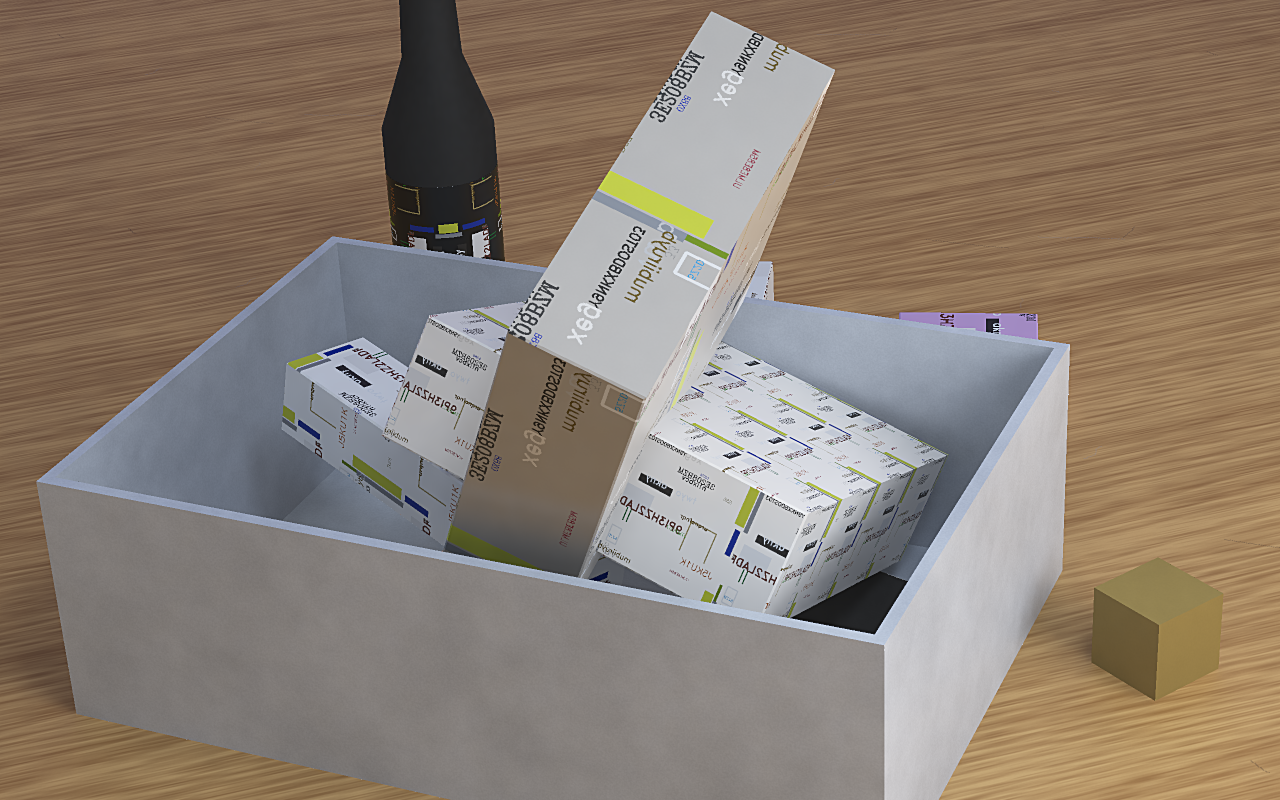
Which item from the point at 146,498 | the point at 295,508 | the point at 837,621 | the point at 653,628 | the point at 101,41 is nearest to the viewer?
the point at 653,628

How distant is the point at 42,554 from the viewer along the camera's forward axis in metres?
1.34

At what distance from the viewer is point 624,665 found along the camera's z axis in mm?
1073

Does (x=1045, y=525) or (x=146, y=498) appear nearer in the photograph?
(x=146, y=498)

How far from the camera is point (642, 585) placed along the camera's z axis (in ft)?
4.21

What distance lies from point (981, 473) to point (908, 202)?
1.822 feet

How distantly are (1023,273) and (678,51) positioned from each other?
0.43 meters

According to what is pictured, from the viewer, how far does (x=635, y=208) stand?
1.06 meters

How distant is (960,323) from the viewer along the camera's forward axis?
1.45m

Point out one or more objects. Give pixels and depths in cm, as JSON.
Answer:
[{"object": "cube", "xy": [1156, 628], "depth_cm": 116.9}]

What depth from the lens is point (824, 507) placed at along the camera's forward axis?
1089 millimetres

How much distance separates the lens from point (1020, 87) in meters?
1.82

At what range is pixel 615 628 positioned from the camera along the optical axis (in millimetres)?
1066

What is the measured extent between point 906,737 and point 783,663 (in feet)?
0.21

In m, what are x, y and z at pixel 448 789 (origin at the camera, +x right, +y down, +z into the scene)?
(-0.081, 0.164, 1.143)

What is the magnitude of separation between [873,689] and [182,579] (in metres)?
0.31

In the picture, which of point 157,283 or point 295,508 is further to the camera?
point 157,283

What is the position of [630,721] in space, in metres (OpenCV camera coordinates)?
(-0.004, 0.128, 1.085)
